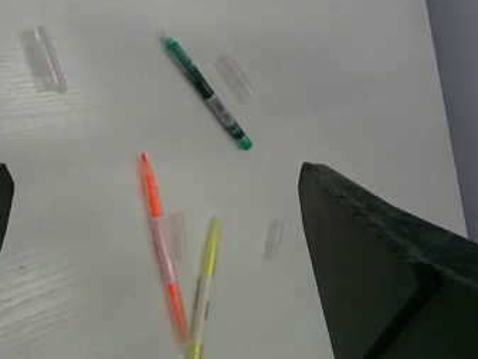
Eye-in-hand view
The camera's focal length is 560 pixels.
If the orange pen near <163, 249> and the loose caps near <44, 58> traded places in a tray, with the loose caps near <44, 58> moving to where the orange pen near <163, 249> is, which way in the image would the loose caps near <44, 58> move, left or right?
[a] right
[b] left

[a] right

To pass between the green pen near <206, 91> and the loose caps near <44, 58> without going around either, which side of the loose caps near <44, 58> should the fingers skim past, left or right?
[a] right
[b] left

[a] right

